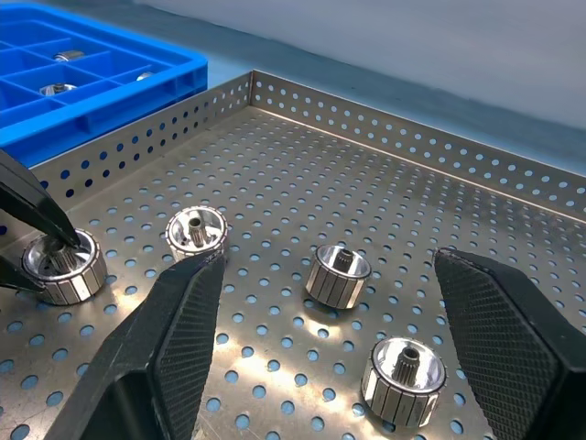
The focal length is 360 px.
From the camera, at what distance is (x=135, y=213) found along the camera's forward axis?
270 mm

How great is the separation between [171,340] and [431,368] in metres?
0.152

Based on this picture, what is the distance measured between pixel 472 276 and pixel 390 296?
16.8cm

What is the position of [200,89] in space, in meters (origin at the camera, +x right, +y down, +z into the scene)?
(-0.101, -0.151, 0.421)

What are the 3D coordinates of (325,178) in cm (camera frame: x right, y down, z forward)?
(3.7, -3.9, 34.8)

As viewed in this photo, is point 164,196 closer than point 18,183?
No

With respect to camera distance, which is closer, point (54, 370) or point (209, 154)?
point (54, 370)

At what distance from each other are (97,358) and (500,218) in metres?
0.363

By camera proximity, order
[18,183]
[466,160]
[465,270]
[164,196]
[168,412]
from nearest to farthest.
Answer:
1. [168,412]
2. [465,270]
3. [18,183]
4. [164,196]
5. [466,160]

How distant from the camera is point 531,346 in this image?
6.3cm

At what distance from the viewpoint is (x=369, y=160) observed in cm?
38.9

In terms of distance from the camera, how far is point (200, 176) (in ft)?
1.051

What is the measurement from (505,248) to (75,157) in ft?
1.128

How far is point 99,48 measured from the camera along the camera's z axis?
441 millimetres

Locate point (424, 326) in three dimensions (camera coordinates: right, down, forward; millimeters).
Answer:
(87, 68, 228)

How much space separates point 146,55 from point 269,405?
418 mm

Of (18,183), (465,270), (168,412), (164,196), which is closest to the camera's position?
(168,412)

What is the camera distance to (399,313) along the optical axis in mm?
233

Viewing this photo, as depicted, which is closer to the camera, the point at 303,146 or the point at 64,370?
the point at 64,370

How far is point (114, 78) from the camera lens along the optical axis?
347 millimetres

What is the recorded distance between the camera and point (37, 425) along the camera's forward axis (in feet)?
0.509

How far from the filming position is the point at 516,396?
67 millimetres

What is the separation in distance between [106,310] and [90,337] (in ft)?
0.061
